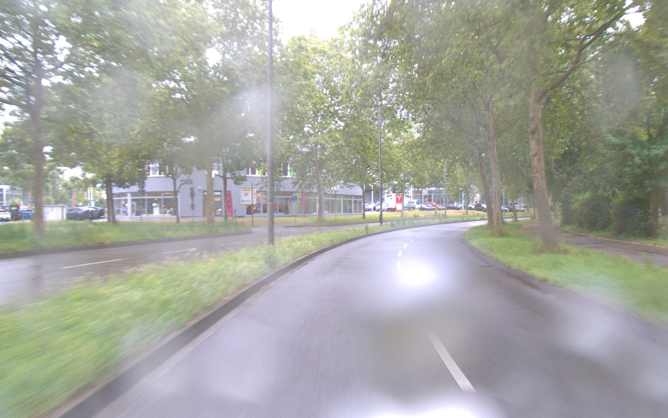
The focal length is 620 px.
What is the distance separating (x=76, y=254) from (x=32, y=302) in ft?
49.5

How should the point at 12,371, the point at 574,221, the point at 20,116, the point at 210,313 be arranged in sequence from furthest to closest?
the point at 574,221 → the point at 20,116 → the point at 210,313 → the point at 12,371

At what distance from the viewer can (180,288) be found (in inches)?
373

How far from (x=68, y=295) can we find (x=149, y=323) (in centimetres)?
260

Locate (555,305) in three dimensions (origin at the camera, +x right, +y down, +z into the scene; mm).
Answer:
(3937, 1638, 10994)

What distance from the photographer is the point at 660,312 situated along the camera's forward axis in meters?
8.87

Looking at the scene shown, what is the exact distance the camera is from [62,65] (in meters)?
23.2

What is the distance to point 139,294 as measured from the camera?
837 cm

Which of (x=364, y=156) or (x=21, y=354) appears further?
(x=364, y=156)

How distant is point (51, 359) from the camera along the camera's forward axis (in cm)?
510

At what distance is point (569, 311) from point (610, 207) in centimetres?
3253

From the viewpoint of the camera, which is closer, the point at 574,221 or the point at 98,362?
the point at 98,362

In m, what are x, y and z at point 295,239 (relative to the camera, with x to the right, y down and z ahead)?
(-1.55, 1.17, 25.36)

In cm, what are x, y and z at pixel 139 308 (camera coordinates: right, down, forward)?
(-228, 111, 737)

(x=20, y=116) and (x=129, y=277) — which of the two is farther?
(x=20, y=116)

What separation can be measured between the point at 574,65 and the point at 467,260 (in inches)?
284

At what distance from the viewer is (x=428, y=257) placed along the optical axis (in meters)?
22.7

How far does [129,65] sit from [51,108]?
5173 millimetres

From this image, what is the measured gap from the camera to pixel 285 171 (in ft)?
214

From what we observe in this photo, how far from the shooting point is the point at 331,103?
222ft

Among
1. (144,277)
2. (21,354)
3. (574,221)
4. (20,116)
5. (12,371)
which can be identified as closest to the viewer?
(12,371)

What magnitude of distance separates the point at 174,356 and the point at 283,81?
108ft

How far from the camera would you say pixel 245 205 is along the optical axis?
202 feet
